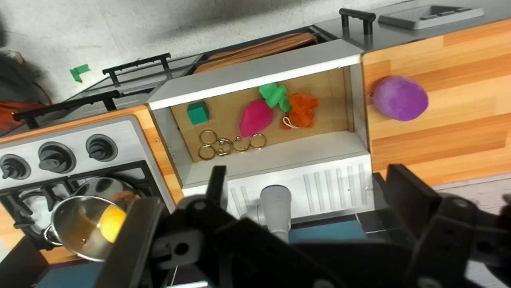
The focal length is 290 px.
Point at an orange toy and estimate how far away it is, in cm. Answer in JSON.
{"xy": [304, 102], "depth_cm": 51.3}
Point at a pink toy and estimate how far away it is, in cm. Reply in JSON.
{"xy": [258, 113], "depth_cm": 51.9}
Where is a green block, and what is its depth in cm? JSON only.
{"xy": [197, 111], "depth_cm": 52.9}
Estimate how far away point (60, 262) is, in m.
0.605
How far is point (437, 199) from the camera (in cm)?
12.5
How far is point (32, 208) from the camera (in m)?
0.535
